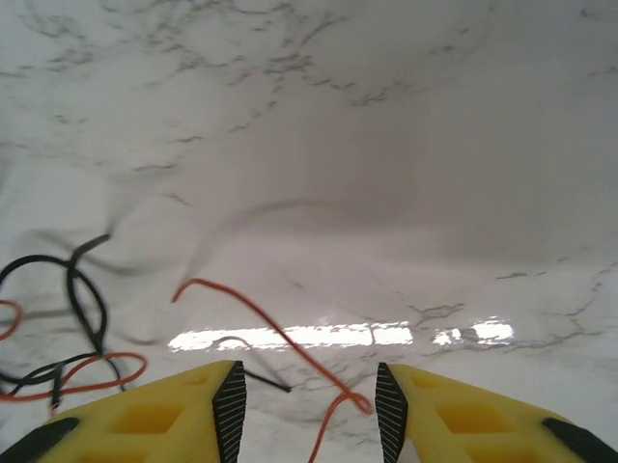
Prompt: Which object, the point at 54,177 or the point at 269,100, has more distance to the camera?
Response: point at 54,177

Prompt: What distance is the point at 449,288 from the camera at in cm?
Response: 12.5

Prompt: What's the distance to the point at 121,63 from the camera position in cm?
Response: 12.5

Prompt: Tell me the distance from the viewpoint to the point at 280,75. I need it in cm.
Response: 11.7

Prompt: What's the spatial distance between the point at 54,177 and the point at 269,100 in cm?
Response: 8.8

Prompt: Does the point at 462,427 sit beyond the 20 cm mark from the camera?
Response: no

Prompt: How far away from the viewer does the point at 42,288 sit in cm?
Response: 15.6

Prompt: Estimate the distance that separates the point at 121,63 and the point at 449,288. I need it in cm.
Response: 13.2

